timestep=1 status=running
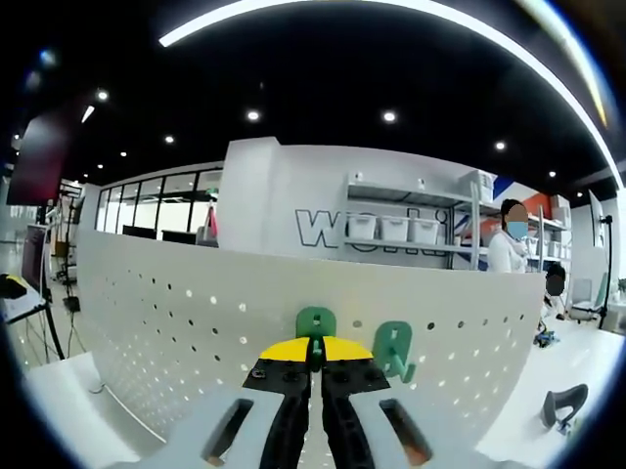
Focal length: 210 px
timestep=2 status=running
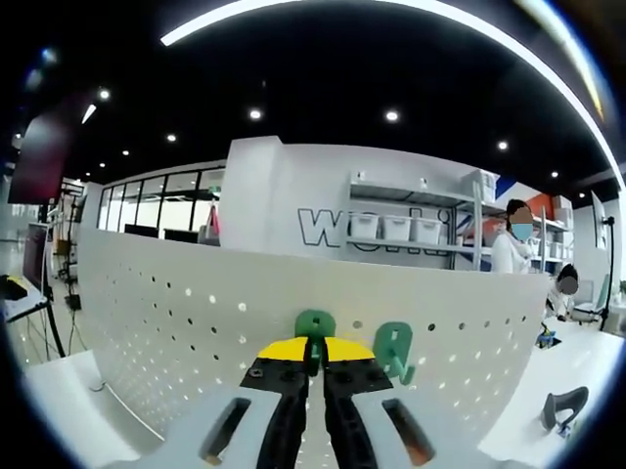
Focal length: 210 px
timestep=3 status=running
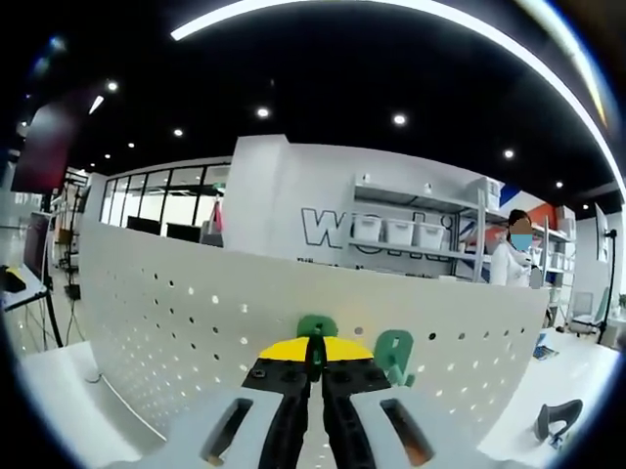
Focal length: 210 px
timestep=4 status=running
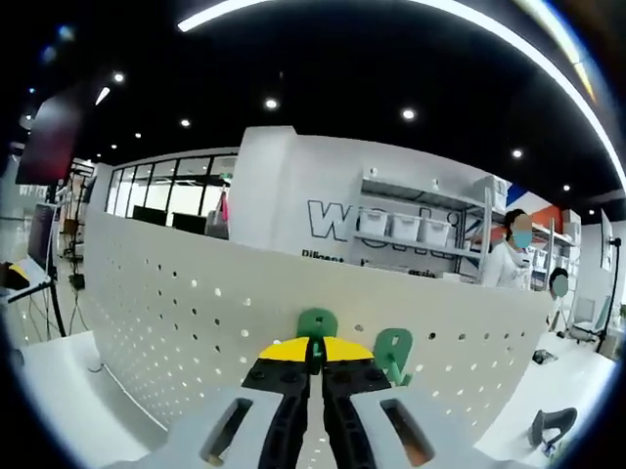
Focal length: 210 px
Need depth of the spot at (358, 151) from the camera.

Around 2.56 meters

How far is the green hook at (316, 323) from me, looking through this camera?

Around 0.13 meters

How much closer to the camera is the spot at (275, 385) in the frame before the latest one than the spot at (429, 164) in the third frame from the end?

2.41 meters

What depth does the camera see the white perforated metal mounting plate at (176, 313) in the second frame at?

Around 0.14 meters

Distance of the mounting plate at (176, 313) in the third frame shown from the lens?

Around 0.14 meters

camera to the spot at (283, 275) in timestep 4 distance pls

Around 0.13 meters

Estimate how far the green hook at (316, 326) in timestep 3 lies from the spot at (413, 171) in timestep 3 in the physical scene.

Around 2.90 meters

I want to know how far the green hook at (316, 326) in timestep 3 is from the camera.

Around 0.12 meters

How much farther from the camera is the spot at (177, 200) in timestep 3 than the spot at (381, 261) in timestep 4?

1.01 meters

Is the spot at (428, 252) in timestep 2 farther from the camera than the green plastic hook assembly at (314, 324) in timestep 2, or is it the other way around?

The spot at (428, 252) in timestep 2

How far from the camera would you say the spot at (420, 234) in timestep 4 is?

Around 1.89 meters

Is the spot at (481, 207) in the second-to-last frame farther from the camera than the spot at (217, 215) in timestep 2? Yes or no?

No

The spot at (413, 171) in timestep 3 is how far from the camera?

Around 2.50 meters

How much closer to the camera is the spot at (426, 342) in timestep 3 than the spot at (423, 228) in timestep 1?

1.75 meters

